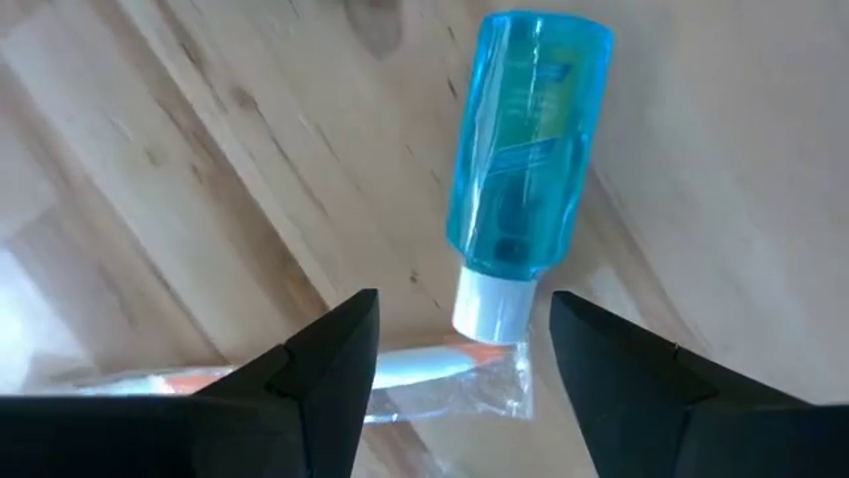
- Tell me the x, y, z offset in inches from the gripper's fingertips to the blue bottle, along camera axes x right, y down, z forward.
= (0.8, -2.7, 0.1)
